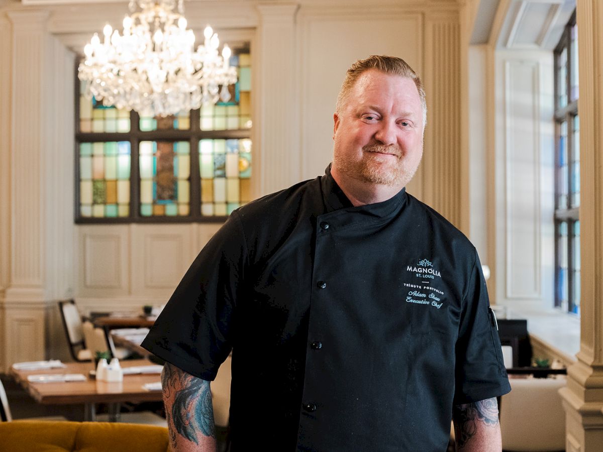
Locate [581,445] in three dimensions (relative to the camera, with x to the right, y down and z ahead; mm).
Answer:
(1160, 910, 2994)

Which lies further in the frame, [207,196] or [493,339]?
[207,196]

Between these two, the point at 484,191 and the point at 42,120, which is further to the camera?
the point at 42,120

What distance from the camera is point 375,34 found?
783 cm

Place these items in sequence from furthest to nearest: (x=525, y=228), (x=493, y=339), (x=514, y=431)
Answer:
(x=525, y=228) > (x=514, y=431) > (x=493, y=339)

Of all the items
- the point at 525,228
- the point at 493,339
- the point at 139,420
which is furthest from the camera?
the point at 525,228

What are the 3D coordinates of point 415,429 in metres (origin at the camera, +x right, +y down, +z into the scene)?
(0.24, 0.43, 1.53)

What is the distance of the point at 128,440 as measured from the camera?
8.83 feet

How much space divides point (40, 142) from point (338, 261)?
731 centimetres

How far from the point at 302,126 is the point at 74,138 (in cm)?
284

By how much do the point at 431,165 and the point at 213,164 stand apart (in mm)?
2597

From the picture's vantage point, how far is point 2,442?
2.74 m

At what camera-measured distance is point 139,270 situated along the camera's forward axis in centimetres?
855

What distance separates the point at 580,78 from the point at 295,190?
1831 millimetres

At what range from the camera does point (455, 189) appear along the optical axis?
762 cm

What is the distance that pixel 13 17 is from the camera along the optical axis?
8094 millimetres

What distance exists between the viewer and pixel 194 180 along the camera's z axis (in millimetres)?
8539

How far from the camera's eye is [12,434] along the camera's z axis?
2746mm

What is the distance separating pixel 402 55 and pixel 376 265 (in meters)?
6.51

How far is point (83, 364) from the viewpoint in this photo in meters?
5.57

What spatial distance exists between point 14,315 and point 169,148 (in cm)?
259

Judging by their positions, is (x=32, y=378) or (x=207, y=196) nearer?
(x=32, y=378)

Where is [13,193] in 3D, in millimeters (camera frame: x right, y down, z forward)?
(-3254, -372, 8148)
